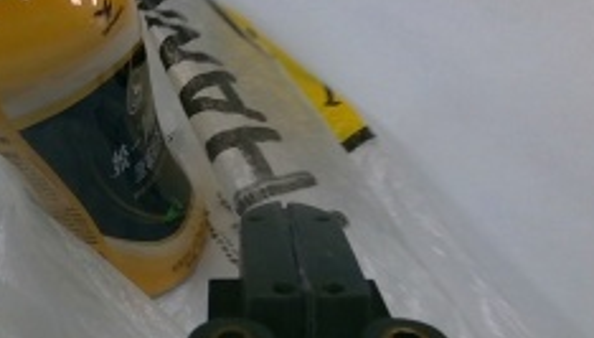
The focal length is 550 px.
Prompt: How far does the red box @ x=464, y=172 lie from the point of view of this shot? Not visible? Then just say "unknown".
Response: unknown

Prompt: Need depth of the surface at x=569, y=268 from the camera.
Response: approximately 226 millimeters

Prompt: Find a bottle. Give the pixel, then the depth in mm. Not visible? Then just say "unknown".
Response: x=52, y=102, 132 millimeters

